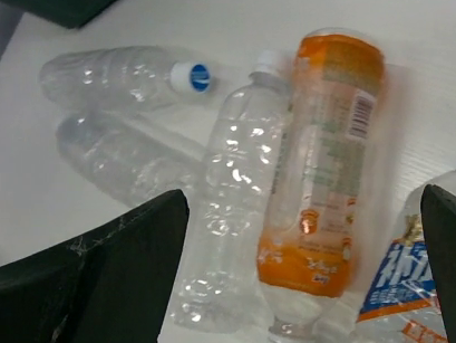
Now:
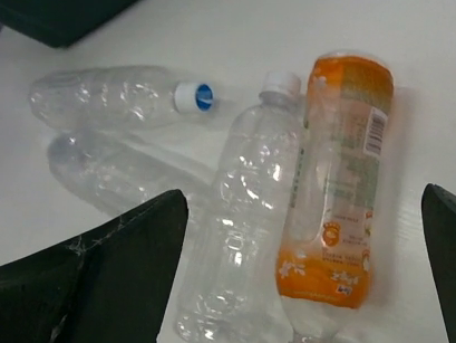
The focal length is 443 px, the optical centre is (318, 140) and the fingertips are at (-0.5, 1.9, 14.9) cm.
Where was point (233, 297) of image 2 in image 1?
[220, 281]
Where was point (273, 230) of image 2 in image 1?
[260, 214]
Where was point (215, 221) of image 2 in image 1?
[202, 205]
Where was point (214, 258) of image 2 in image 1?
[201, 242]
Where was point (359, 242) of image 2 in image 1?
[339, 230]
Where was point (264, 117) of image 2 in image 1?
[252, 99]
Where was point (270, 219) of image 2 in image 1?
[257, 202]
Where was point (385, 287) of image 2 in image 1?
[371, 274]
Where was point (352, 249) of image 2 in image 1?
[331, 238]
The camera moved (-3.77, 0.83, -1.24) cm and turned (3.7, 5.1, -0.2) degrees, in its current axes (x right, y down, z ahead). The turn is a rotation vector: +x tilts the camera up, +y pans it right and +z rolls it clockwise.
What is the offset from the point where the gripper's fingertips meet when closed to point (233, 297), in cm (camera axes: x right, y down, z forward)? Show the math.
In image 1: (220, 281)
Lens distortion: small
With the camera's turn undone = (220, 281) rotated by (-3.7, -5.1, 0.2) degrees = (174, 317)
Disparity in x = 174 - 233 = -59 px
Pixels from centre = 174 - 318 = -144 px
Depth = (focal length · move right - pixels from centre · move ahead) / disparity = (443 · (-3.77) - (-144) · (-1.24)) / (-59) = (-1670.11 - 178.56) / (-59) = -1848.67 / (-59) = 31.3 cm
Right of the camera = (x - centre x) · depth / focal length = (233 - 318) · 31.3 / 443 = -6.0 cm
Down from the camera = (y - centre y) · depth / focal length = (297 - 140) · 31.3 / 443 = 11.1 cm
Offset = (right, down, depth) - fingertips = (-6.0, 11.1, 31.3) - (-0.5, 1.9, 14.9) = (-5.5, 9.2, 16.4) cm
Is that point where the fingertips would close? no
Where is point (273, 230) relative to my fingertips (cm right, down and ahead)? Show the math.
In image 1: (260, 214)
Lens distortion: small
With the camera's turn undone = (260, 214) rotated by (-3.7, -5.1, 0.2) degrees = (218, 245)
Disparity in x = 218 - 273 = -55 px
Pixels from centre = 218 - 318 = -100 px
Depth = (focal length · move right - pixels from centre · move ahead) / disparity = (443 · (-3.77) - (-100) · (-1.24)) / (-55) = (-1670.11 - 124) / (-55) = -1794.11 / (-55) = 32.6 cm
Right of the camera = (x - centre x) · depth / focal length = (273 - 318) · 32.6 / 443 = -3.3 cm
Down from the camera = (y - centre y) · depth / focal length = (230 - 140) · 32.6 / 443 = 6.6 cm
Offset = (right, down, depth) - fingertips = (-3.3, 6.6, 32.6) - (-0.5, 1.9, 14.9) = (-2.8, 4.7, 17.7) cm
Is that point where the fingertips would close? no
